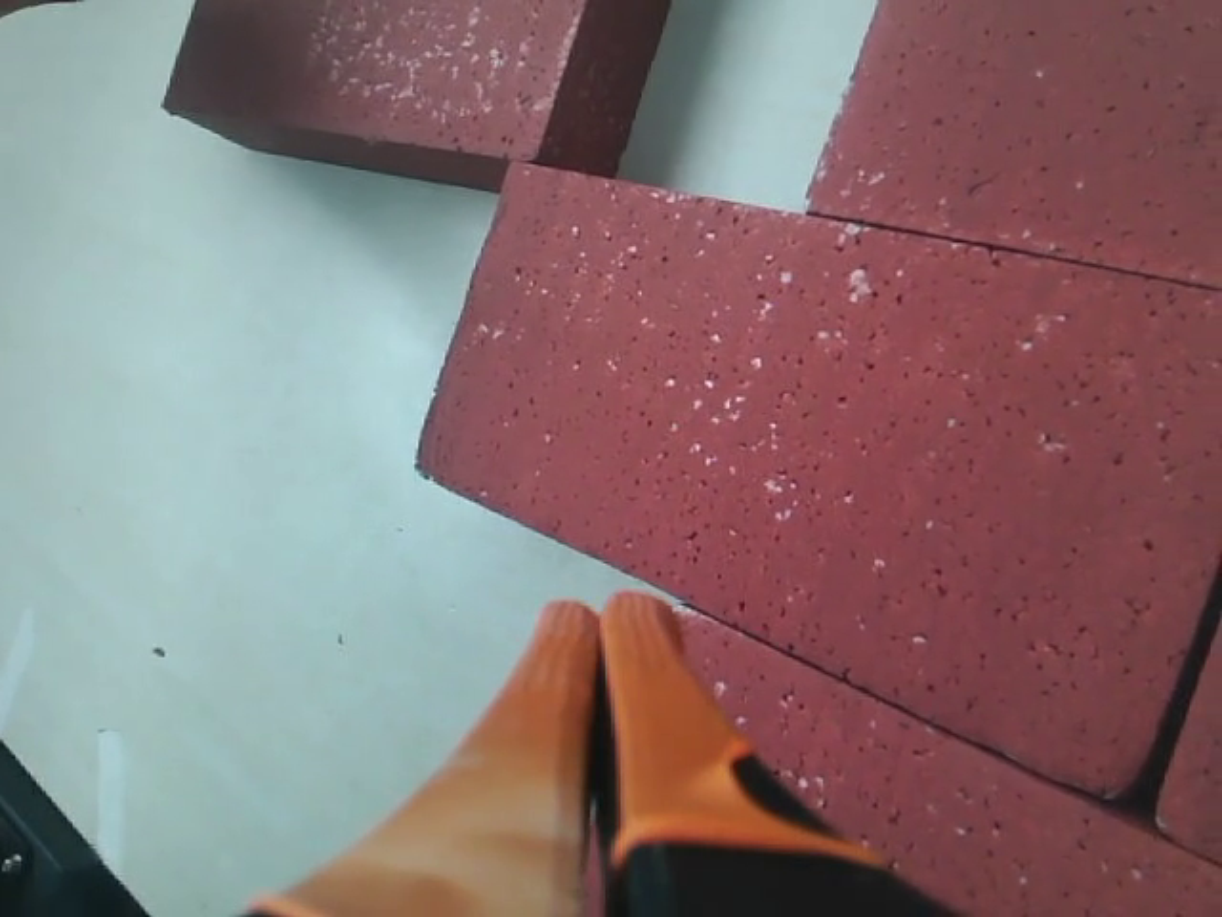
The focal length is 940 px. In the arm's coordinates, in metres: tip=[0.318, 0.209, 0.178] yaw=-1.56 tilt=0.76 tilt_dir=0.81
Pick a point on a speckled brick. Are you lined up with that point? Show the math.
Speckled brick: at (927, 463)
Spot straight below the gripper: (914, 620)
Offset right in the image ≈ 0.004 m
Offset up in the image ≈ 0.040 m
Image right, in the arm's axes = (cos(yaw), sin(yaw)) = (cos(-1.56), sin(-1.56)) = (0.011, -1.000)
Image up, in the arm's axes = (-sin(yaw), cos(yaw)) = (1.000, 0.011)
Move = offset right · image right + offset up · image up = 0.004 · (0.011, -1.000) + 0.040 · (1.000, 0.011) = (0.040, -0.004) m
Goal = tip + move = (0.318, 0.209) + (0.040, -0.004) = (0.358, 0.205) m
Length of the move = √(0.040² + (-0.004)²) = 0.040 m
Lined up (within 0.02 m)? 0.040 ≥ 0.02, so no
